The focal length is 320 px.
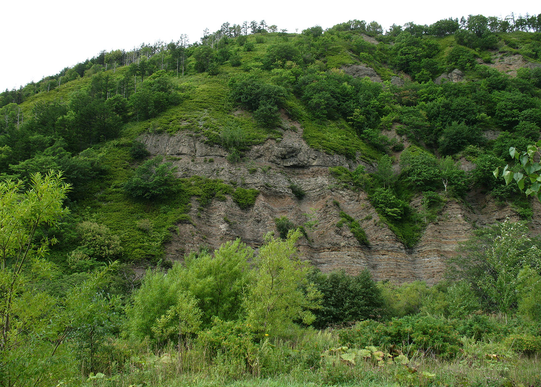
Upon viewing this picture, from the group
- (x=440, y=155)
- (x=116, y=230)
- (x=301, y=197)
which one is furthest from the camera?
(x=440, y=155)

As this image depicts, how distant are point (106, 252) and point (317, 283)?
689 inches

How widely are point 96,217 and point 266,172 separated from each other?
19.5 metres

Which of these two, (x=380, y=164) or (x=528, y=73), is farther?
(x=528, y=73)

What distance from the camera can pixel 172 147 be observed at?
4147cm

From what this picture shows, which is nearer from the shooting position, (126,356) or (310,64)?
(126,356)

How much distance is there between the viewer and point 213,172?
129 feet

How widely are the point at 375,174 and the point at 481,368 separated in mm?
36306

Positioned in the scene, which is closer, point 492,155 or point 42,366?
point 42,366

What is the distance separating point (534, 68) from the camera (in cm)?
6344

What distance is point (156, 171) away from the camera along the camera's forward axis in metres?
35.8

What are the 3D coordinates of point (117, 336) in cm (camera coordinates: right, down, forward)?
(-756, 707, 1579)

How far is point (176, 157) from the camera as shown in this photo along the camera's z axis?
40.2m

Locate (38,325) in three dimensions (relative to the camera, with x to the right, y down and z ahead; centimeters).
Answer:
(-393, 224, 542)

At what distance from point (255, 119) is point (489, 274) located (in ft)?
116

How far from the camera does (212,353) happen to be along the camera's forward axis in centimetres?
1034

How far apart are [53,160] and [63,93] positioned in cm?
5144

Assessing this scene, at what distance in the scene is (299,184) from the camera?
40469 mm

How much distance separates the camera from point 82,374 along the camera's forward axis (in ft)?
29.3

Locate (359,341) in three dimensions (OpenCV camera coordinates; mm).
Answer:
(3568, 5897, 12766)

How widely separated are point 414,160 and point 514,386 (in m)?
37.4

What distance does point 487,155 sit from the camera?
39.7m

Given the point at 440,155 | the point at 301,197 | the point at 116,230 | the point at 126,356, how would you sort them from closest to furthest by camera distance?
the point at 126,356 → the point at 116,230 → the point at 301,197 → the point at 440,155
